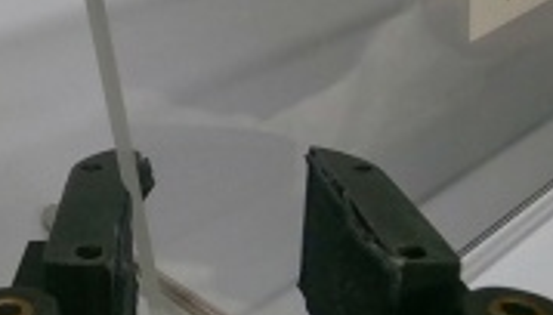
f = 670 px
Query: I want the one farther from the camera, point (x=508, y=248) or point (x=468, y=310).
Result: point (x=508, y=248)
Query: How far off is point (x=20, y=155) from whoever took this picture in centimeters?
Result: 15.8
Query: closest to cam between point (x=29, y=78) and point (x=63, y=270)?
Result: point (x=63, y=270)
Query: Along the viewing direction, how far away is point (x=378, y=310) in centimeters?
Result: 8.0
